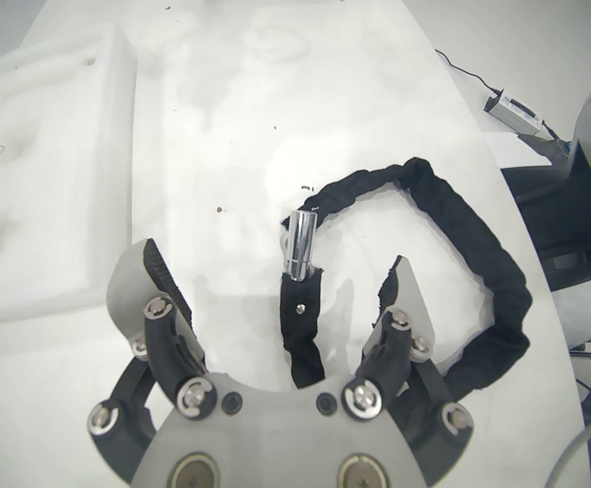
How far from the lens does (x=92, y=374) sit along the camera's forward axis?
15.7cm

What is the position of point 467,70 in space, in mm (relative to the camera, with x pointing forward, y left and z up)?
(1137, -1046, 1005)

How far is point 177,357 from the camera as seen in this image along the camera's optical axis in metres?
0.070

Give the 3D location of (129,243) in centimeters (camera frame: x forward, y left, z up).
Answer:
(19.0, 13.5, 0.4)

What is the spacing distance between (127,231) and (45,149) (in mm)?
110

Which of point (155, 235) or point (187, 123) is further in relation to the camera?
point (187, 123)

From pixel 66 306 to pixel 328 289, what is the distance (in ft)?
0.646

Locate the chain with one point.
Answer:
(485,263)

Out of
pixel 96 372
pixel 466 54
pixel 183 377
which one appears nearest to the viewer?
pixel 183 377

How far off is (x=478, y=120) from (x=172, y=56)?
141.6 cm

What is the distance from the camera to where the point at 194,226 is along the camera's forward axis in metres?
0.196

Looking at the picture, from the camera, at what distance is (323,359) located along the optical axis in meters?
0.163

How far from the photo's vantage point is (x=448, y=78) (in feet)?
0.842

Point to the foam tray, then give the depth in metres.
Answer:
[60, 184], 0.170 metres

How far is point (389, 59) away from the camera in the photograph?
264 millimetres

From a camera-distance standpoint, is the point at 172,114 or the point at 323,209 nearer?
the point at 323,209

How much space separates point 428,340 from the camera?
3.26 inches

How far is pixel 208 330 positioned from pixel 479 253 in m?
0.224

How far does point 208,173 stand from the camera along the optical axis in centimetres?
21.2
